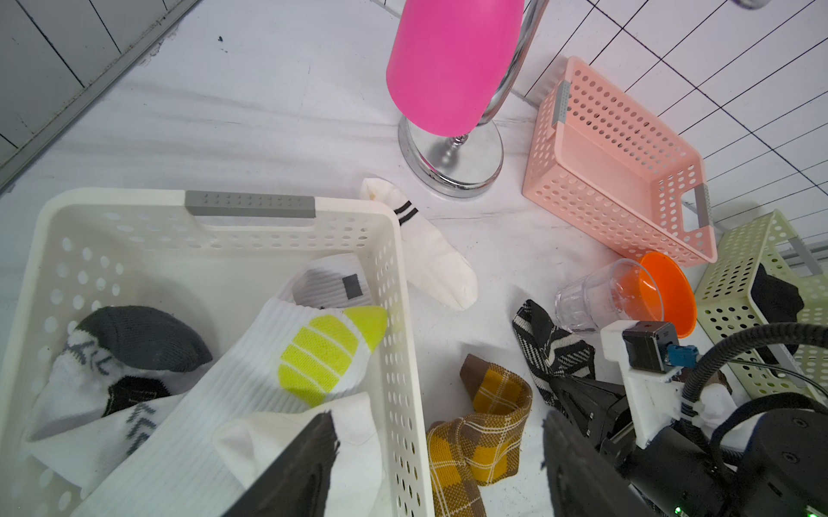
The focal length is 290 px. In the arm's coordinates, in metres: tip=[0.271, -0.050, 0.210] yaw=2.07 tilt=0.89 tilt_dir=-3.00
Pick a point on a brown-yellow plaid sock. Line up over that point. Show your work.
Brown-yellow plaid sock: pixel (472, 444)
Where the gripper would land: (356, 396)
Error right in the picture ≈ 0.099 m
Error up in the picture ≈ -0.038 m
Picture right, in the arm's axes = (cos(yaw), sin(yaw)) = (cos(2.07), sin(2.07)) = (-0.479, 0.878)
Picture up, in the arm's axes = (-sin(yaw), cos(yaw)) = (-0.878, -0.479)
Move = error right × picture right + error up × picture up = 0.099 × (-0.479, 0.878) + (-0.038) × (-0.878, -0.479) = (-0.014, 0.105) m
Goal = tip + move = (0.271, -0.050) + (-0.014, 0.105) = (0.257, 0.055) m
Distance to move = √((-0.014)² + 0.105²) = 0.106 m
Lined up to begin with (within 0.02 m)? 0.106 ≥ 0.02, so no
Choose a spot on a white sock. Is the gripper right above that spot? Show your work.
White sock: pixel (438, 270)
Where the gripper would land: (356, 396)
Error right in the picture ≈ 0.089 m
Error up in the picture ≈ 0.112 m
Picture right, in the arm's axes = (cos(yaw), sin(yaw)) = (cos(2.07), sin(2.07)) = (-0.479, 0.878)
Picture up, in the arm's axes = (-sin(yaw), cos(yaw)) = (-0.878, -0.479)
Move = error right × picture right + error up × picture up = 0.089 × (-0.479, 0.878) + 0.112 × (-0.878, -0.479) = (-0.141, 0.024) m
Goal = tip + move = (0.271, -0.050) + (-0.141, 0.024) = (0.130, -0.026) m
Distance to move = √((-0.141)² + 0.024²) = 0.143 m
Lined up (within 0.02 m)? 0.143 ≥ 0.02, so no
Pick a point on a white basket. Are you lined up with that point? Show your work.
White basket: pixel (122, 246)
Where the gripper would land: (356, 396)
Error right in the picture ≈ -0.166 m
Error up in the picture ≈ 0.094 m
Picture right, in the arm's axes = (cos(yaw), sin(yaw)) = (cos(2.07), sin(2.07)) = (-0.479, 0.878)
Picture up, in the arm's axes = (-sin(yaw), cos(yaw)) = (-0.878, -0.479)
Move = error right × picture right + error up × picture up = -0.166 × (-0.479, 0.878) + 0.094 × (-0.878, -0.479) = (-0.003, -0.191) m
Goal = tip + move = (0.271, -0.050) + (-0.003, -0.191) = (0.268, -0.241) m
Distance to move = √((-0.003)² + (-0.191)²) = 0.191 m
Lined up (within 0.02 m)? 0.191 ≥ 0.02, so no
